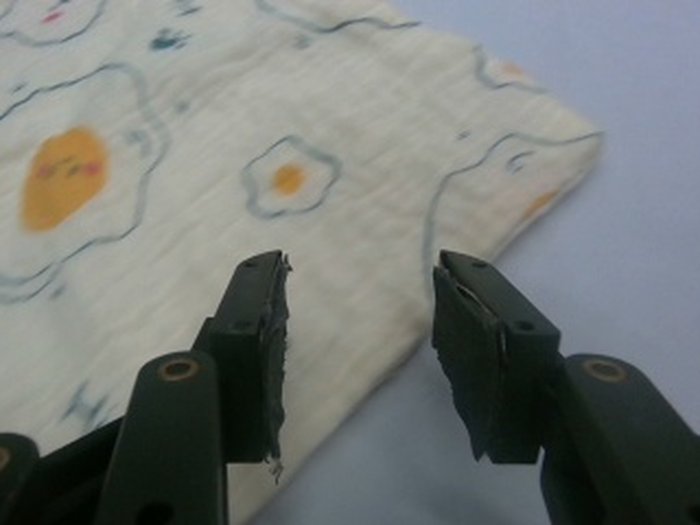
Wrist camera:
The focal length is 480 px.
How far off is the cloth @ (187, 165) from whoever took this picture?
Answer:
approximately 15.0 cm
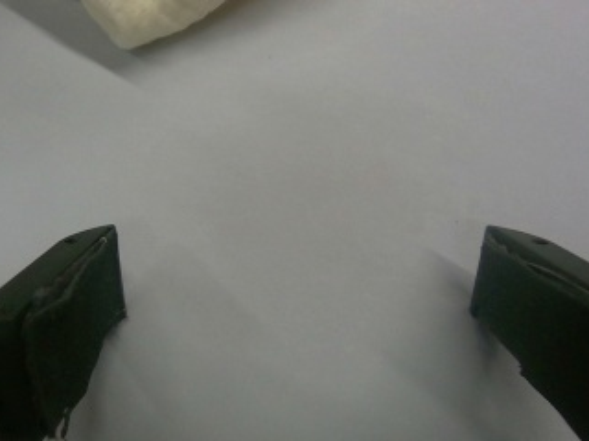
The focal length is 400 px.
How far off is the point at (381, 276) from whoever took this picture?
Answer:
approximately 10.9 cm
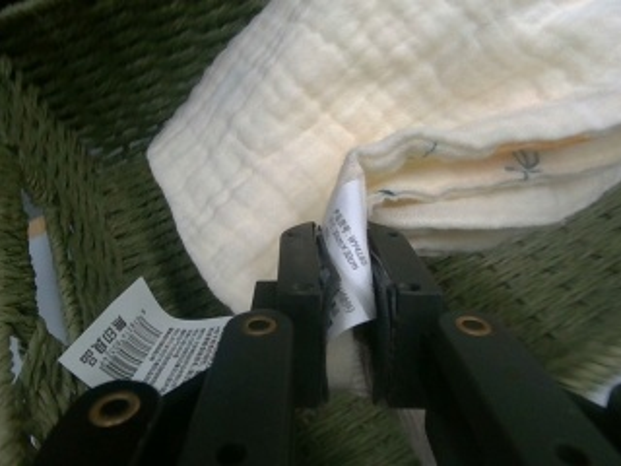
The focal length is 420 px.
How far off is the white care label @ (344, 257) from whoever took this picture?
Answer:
approximately 9.0 cm
